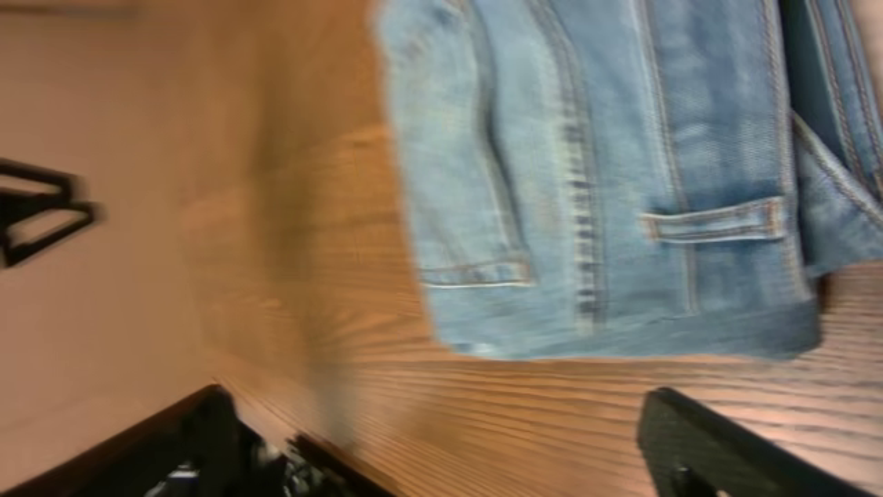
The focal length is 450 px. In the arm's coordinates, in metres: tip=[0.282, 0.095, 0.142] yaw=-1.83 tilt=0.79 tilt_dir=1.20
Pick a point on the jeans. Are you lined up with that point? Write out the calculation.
Jeans: at (639, 205)
Going straight down, the gripper lands at: (657, 261)
Gap right in the picture ≈ -0.010 m
Gap up in the picture ≈ 0.020 m
Picture right, in the arm's axes = (cos(yaw), sin(yaw)) = (cos(-1.83), sin(-1.83)) = (-0.256, -0.967)
Picture up, in the arm's axes = (-sin(yaw), cos(yaw)) = (0.967, -0.256)
Move = gap right × picture right + gap up × picture up = -0.010 × (-0.256, -0.967) + 0.020 × (0.967, -0.256) = (0.022, 0.005) m
Target = tip + move = (0.282, 0.095) + (0.022, 0.005) = (0.304, 0.100) m
Distance to move = √(0.022² + 0.005²) = 0.023 m
Lined up (within 0.02 m)? 0.023 ≥ 0.02, so no
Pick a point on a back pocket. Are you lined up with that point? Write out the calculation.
Back pocket: at (473, 240)
Going straight down, the gripper lands at: (657, 261)
Gap right in the picture ≈ -0.088 m
Gap up in the picture ≈ -0.012 m, ignoring height (the point only appears above the landing spot because of the viewpoint)
Picture right, in the arm's axes = (cos(yaw), sin(yaw)) = (cos(-1.83), sin(-1.83)) = (-0.256, -0.967)
Picture up, in the arm's axes = (-sin(yaw), cos(yaw)) = (0.967, -0.256)
Move = gap right × picture right + gap up × picture up = -0.088 × (-0.256, -0.967) + (-0.012) × (0.967, -0.256) = (0.011, 0.088) m
Target = tip + move = (0.282, 0.095) + (0.011, 0.088) = (0.293, 0.183) m
Distance to move = √(0.011² + 0.088²) = 0.089 m
Lined up (within 0.02 m)? 0.089 ≥ 0.02, so no
